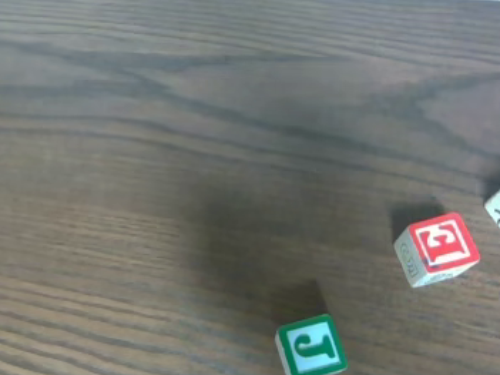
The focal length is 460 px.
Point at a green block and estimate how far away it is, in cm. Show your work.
Pixel: (308, 340)
Endpoints: (281, 357), (339, 341)
Apparent size = sqrt((339 - 281)**2 + (357 - 341)**2) = 60 px
Real size ~ 3.2 cm
Depth = focal length * real size / apparent size = 460 * 3.2 / 60 = 24.5 cm
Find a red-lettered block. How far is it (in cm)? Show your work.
Pixel: (438, 253)
Endpoints: (423, 221), (448, 278)
Apparent size = sqrt((448 - 423)**2 + (278 - 221)**2) = 62 px
Real size ~ 3.5 cm
Depth = focal length * real size / apparent size = 460 * 3.5 / 62 = 26.0 cm
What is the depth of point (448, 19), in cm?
33.7
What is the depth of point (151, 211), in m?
0.32
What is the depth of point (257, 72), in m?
0.35
